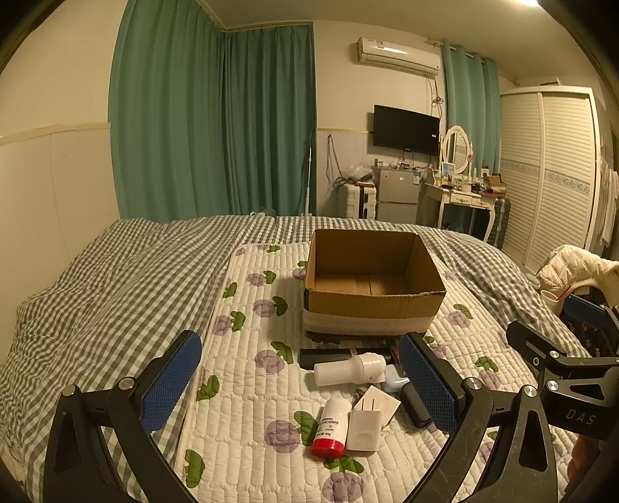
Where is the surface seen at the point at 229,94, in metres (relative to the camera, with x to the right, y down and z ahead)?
(-0.724, -1.735, 1.896)

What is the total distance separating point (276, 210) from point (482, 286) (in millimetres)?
2222

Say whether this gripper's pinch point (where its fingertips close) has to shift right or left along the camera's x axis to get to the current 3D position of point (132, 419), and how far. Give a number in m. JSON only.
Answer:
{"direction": "left", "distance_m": 0.051}

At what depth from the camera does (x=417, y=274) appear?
43.7 centimetres

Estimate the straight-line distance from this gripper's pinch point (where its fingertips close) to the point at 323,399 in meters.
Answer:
0.21

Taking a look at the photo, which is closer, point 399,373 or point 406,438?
point 406,438

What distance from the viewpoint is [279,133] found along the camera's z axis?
2.12 metres

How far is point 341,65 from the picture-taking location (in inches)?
69.69

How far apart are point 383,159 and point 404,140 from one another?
32.1cm

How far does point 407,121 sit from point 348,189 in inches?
41.47

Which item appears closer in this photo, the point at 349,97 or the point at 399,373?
the point at 399,373

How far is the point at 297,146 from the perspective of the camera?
220.9cm

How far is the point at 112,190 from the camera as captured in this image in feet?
2.49

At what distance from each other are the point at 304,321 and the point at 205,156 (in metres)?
1.89

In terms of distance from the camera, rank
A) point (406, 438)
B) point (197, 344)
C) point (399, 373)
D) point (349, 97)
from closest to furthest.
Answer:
point (197, 344), point (406, 438), point (399, 373), point (349, 97)

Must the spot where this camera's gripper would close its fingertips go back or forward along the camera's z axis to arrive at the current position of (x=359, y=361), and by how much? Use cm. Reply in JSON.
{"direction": "forward", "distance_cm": 16.8}

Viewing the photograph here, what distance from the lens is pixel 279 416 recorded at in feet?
0.84

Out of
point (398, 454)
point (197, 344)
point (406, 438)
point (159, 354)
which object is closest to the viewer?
point (197, 344)

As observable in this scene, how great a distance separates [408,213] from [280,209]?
1.29m

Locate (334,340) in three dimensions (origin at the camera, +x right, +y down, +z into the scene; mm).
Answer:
(58, 127, 384)

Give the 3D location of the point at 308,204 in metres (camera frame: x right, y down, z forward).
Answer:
(0.085, -0.625, 2.417)

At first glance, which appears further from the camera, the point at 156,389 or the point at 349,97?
the point at 349,97

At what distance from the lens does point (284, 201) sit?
2.43 m

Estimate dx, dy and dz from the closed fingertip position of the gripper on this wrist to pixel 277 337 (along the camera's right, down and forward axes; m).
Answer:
(-0.037, 0.083, 0.242)

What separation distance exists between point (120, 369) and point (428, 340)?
1.599 ft

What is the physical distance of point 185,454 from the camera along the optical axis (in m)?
0.19

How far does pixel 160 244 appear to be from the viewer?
1.833 ft
